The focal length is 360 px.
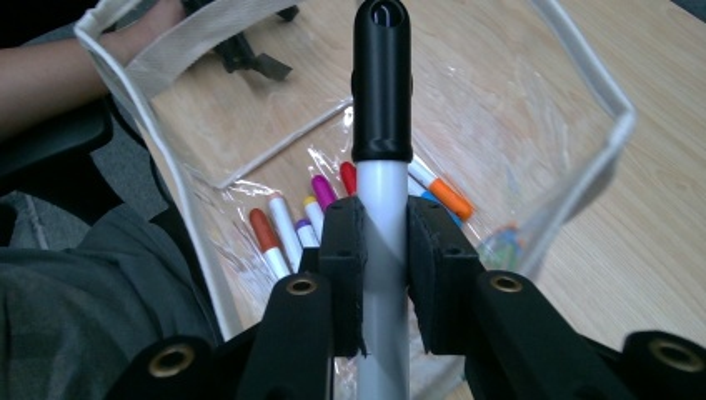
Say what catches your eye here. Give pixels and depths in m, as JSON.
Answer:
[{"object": "black-capped marker", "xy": [382, 100], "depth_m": 0.100}, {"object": "pouch", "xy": [167, 45], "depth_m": 0.237}]

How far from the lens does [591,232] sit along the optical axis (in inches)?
13.08

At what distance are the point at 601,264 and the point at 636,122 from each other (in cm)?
16.1

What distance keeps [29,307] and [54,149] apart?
20.3 centimetres

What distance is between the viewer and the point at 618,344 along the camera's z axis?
0.296 metres

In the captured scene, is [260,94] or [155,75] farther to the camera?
[260,94]

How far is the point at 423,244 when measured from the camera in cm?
8.6

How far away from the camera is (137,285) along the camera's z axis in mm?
358

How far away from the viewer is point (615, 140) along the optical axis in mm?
132

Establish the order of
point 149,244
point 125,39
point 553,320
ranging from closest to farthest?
point 553,320
point 125,39
point 149,244

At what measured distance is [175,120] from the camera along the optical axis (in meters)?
0.415

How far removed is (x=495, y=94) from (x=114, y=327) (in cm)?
43.7

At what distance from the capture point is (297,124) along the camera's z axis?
0.401m

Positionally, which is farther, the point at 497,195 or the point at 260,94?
the point at 260,94

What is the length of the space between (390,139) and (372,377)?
0.066 metres

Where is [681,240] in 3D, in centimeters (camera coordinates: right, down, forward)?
(29.6, 3.7, 32.3)

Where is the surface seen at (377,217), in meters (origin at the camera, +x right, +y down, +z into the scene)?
(0.007, 0.005, 0.104)

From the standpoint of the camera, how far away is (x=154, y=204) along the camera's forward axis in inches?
43.29
